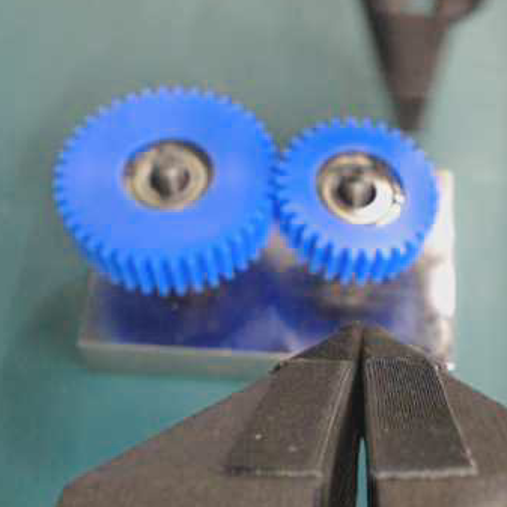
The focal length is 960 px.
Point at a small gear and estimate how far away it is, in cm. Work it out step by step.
Position in the image: (355, 185)
Opposite edges: (274, 201), (437, 201)
Apparent span = 437 - 274 = 163 px
Real span ≈ 5.9 cm
Depth = focal length × real span / apparent span = 960 × 5.9 / 163 = 34.7 cm
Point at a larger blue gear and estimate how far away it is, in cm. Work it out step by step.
Position in the image: (151, 251)
Opposite edges: (54, 192), (270, 192)
Apparent span = 270 - 54 = 216 px
Real span ≈ 7.5 cm
Depth = focal length × real span / apparent span = 960 × 7.5 / 216 = 33.3 cm
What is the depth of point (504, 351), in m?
0.398
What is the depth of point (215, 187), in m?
0.341
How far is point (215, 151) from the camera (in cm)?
34.9
